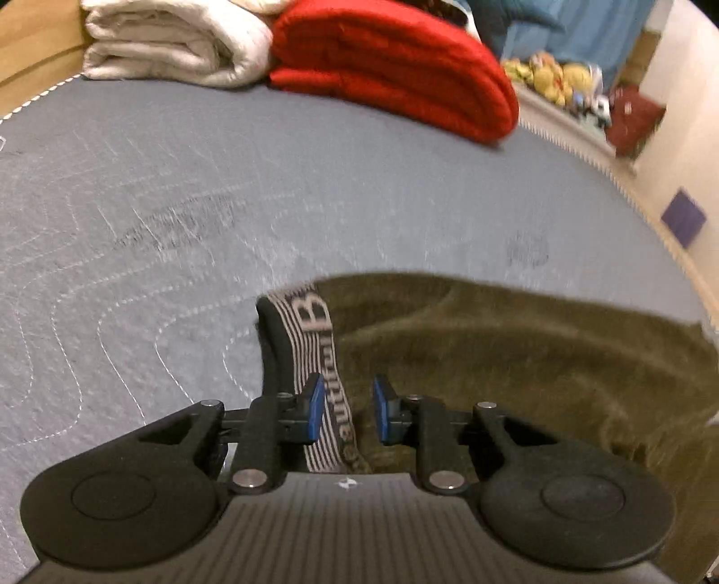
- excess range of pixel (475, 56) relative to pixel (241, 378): 0.30 m
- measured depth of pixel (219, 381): 0.22 m
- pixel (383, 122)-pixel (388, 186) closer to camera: Pixel (388, 186)
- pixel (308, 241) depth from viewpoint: 0.33 m
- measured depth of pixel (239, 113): 0.49 m
